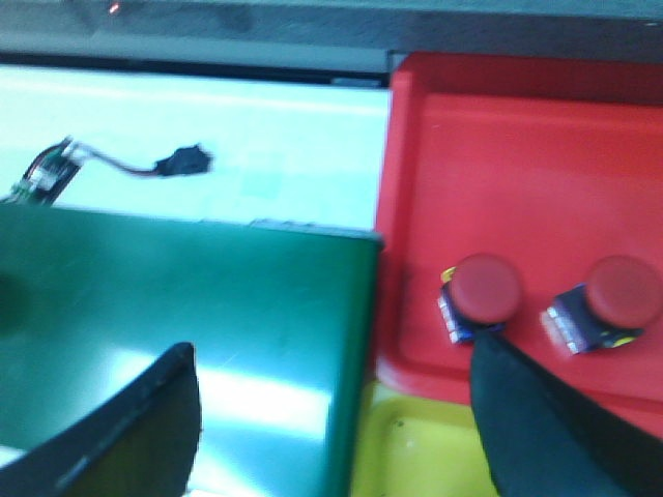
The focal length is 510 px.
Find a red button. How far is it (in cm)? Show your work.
Location: (484, 285)
Edges: (450, 288), (521, 288)
Size in the image = 521 - 450 = 71 px
Physical size ≈ 3.6 cm
Distance = focal length * physical size / size in the image = 510 * 3.6 / 71 = 25.9 cm
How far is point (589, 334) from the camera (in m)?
0.290
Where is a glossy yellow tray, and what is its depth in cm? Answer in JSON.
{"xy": [420, 449], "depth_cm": 31.3}
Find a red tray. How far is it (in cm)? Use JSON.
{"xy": [525, 161], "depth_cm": 37.2}
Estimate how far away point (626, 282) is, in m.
0.261
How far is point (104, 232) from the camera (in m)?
0.316
